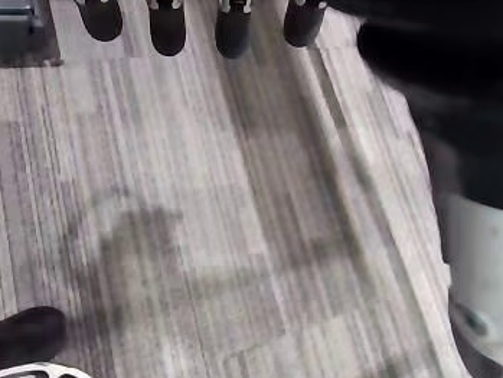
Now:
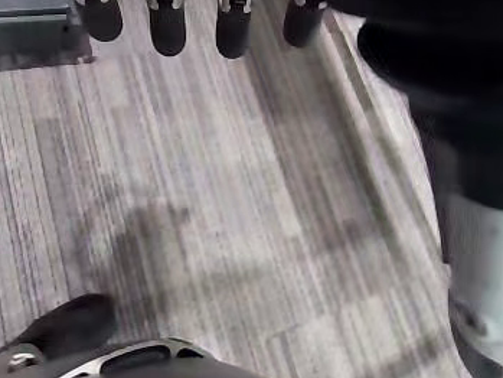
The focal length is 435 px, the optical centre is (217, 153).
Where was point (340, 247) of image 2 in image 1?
[306, 265]
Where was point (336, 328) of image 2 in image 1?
[297, 349]
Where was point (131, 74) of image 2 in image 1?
[100, 80]
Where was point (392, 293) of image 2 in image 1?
[356, 315]
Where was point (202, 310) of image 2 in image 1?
[158, 327]
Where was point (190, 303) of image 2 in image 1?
[147, 319]
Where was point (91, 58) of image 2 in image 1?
[58, 61]
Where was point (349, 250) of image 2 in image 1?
[315, 269]
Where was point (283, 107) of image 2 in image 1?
[254, 121]
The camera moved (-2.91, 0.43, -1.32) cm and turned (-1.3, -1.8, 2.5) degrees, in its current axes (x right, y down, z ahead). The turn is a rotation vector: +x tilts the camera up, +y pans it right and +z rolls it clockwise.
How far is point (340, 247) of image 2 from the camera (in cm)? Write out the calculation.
Same point in image 1: (306, 265)
Lens distortion: small
Without the rotation = (306, 265) rotated by (1.3, 1.8, -2.5) degrees = (324, 251)
Parallax in x = 324 - 340 = -16 px
Pixels from centre = 324 - 217 = 107 px
Depth = (focal length × move right - pixels from centre × move ahead) / parallax = (435 × (-2.91) - 107 × (-1.32)) / (-16) = (-1265.85 - (-141.24)) / (-16) = -1124.61 / (-16) = 70.3 cm
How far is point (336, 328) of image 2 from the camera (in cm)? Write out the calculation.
Same point in image 1: (297, 349)
Lens distortion: small
Without the rotation = (297, 349) rotated by (1.3, 1.8, -2.5) degrees = (319, 335)
Parallax in x = 319 - 336 = -17 px
Pixels from centre = 319 - 217 = 102 px
Depth = (focal length × move right - pixels from centre × move ahead) / parallax = (435 × (-2.91) - 102 × (-1.32)) / (-17) = (-1265.85 - (-134.64)) / (-17) = -1131.21 / (-17) = 66.5 cm
